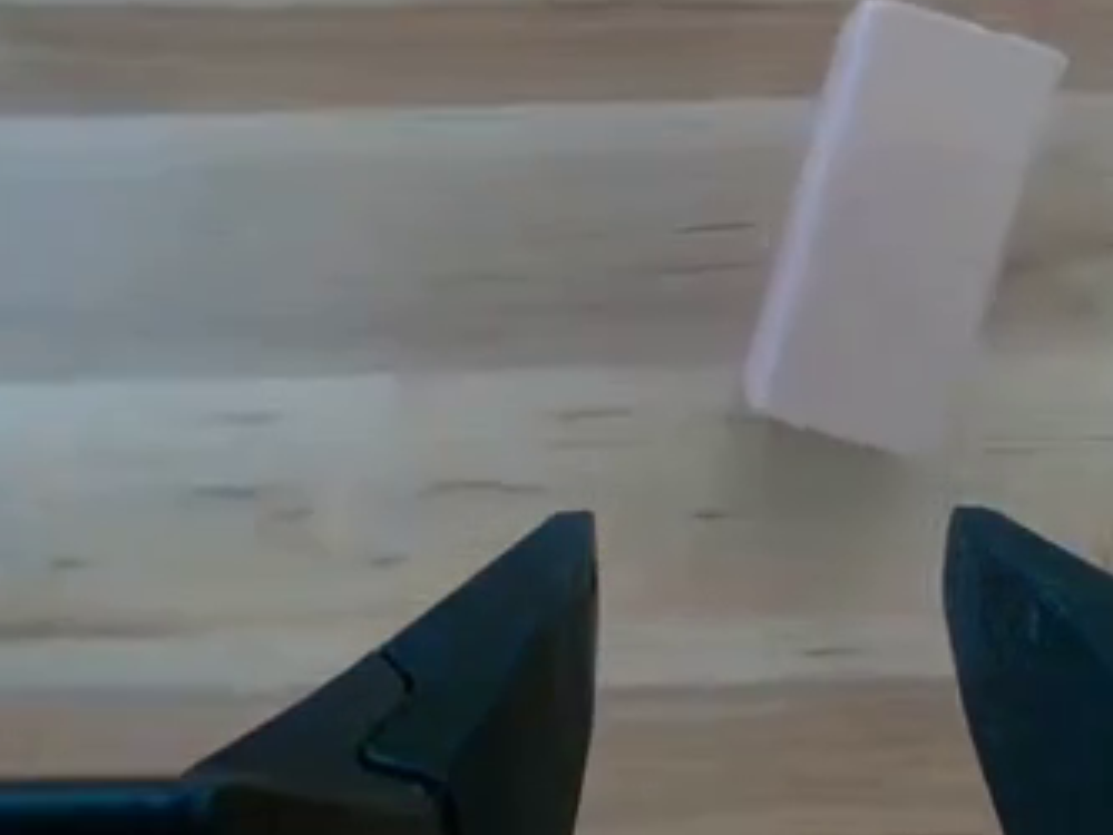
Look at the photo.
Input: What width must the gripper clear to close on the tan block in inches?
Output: 1.2 in
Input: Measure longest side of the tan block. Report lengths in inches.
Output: 2.4 in
